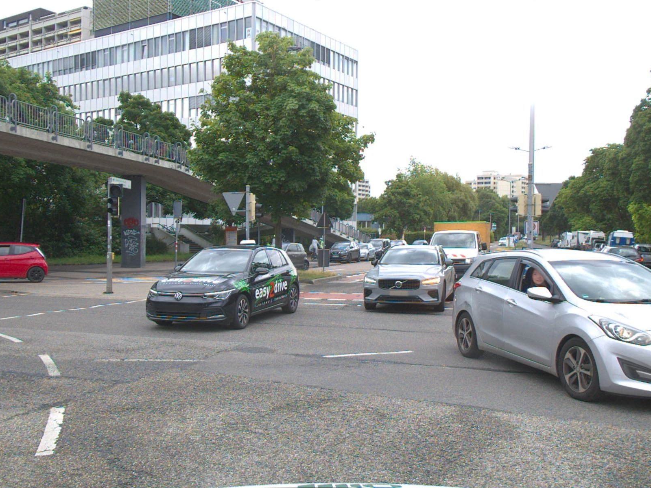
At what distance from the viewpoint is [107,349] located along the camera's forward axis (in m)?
9.38

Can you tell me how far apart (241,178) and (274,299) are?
11.9 meters

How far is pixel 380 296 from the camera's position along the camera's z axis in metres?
14.7

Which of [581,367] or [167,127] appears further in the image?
[167,127]

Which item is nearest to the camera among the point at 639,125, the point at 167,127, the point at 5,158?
the point at 5,158

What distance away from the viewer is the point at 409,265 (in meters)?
15.4

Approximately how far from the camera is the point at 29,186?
114ft

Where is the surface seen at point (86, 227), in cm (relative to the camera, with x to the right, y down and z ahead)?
(-1546, -99, 4224)

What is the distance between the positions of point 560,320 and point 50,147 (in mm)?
24531

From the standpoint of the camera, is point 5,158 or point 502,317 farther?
point 5,158

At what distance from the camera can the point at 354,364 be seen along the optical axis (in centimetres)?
859

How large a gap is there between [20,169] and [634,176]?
3267cm

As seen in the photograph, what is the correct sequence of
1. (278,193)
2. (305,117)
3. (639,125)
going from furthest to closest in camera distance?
(639,125), (278,193), (305,117)

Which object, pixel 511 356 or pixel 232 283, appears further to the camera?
pixel 232 283

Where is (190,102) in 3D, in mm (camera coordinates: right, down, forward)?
(-16117, -16101, 78007)

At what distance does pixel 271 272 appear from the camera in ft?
41.5

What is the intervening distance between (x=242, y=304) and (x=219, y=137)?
14.0m

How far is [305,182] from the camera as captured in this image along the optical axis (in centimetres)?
2451

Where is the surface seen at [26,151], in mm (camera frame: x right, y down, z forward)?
(-12013, -3526, 26212)

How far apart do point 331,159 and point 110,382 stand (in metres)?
21.6

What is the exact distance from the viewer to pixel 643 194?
37.0 m

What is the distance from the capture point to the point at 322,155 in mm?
24297

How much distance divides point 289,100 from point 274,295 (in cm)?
1181
